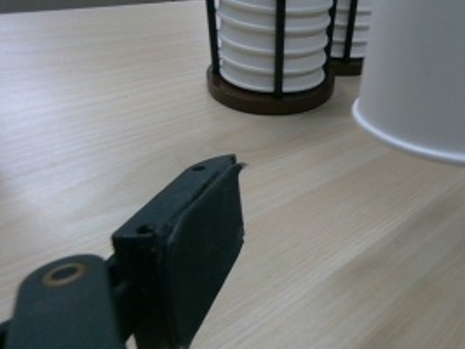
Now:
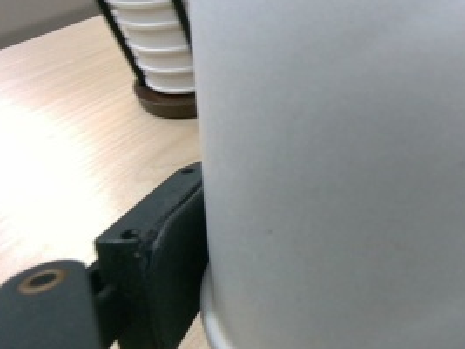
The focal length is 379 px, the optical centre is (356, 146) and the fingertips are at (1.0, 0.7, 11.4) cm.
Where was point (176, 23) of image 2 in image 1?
[272, 29]
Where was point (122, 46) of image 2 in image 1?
[211, 34]
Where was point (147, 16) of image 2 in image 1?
[247, 16]
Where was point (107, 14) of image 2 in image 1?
[209, 3]
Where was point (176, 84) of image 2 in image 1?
[253, 81]
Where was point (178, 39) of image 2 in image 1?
[269, 43]
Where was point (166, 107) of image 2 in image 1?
[235, 98]
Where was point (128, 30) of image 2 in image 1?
[221, 23]
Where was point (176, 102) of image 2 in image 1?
[247, 96]
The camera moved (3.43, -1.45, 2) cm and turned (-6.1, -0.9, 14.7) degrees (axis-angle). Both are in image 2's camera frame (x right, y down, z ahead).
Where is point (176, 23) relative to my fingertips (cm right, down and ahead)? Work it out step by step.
In image 1: (272, 29)
Lens distortion: small
Corrected for the turn = (272, 29) rotated by (6.1, 0.9, -14.7) degrees = (242, 10)
Parallax in x = 242 − 176 = 66 px
Pixels from centre = 242 − 356 = -114 px
Depth = (focal length × move right − pixels from centre × move ahead) ÷ parallax = (379 × 3.43 − (-114) × 2) ÷ 66 = (1299.97 − (-228)) ÷ 66 = 1527.97 ÷ 66 = 23.2 cm
Right of the camera = (x − centre x) × depth ÷ focal length = (176 − 356) × 23.2 ÷ 379 = -11.0 cm
Down from the camera = (y − centre y) × depth ÷ focal length = (23 − 146) × 23.2 ÷ 379 = -7.5 cm
From the fingertips = (right, down, depth) − fingertips = (-11.0, -7.5, 23.2) − (1.0, 0.7, 11.4) = (-12.0, -8.2, 11.8) cm
Between the fingers? no
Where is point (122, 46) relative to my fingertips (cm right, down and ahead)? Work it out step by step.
In image 1: (211, 34)
Lens distortion: small
Corrected for the turn = (211, 34) rotated by (6.1, 0.9, -14.7) degrees = (184, 31)
Parallax in x = 184 − 122 = 62 px
Pixels from centre = 184 − 356 = -172 px
Depth = (focal length × move right − pixels from centre × move ahead) ÷ parallax = (379 × 3.43 − (-172) × 2) ÷ 62 = (1299.97 − (-344)) ÷ 62 = 1643.97 ÷ 62 = 26.5 cm
Right of the camera ≈ -16.5 cm
Down from the camera ≈ -7.1 cm
From the fingertips = (right, down, depth) − fingertips = (-16.5, -7.1, 26.5) − (1.0, 0.7, 11.4) = (-17.5, -7.8, 15.1) cm
Between the fingers? no
